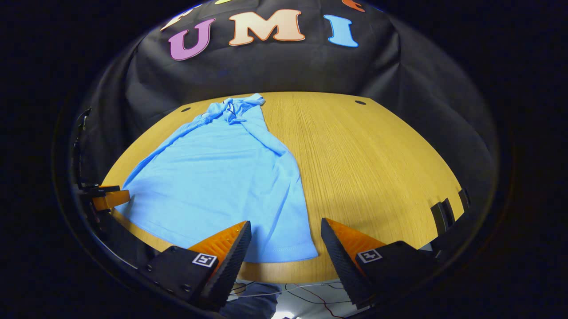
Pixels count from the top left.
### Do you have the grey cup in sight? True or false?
False

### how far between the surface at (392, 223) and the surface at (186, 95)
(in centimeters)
Going straight from the surface at (392, 223) to the surface at (186, 95) covers 100.6 cm.

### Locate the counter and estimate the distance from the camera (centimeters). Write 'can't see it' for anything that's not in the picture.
(377, 168), 22.3 cm

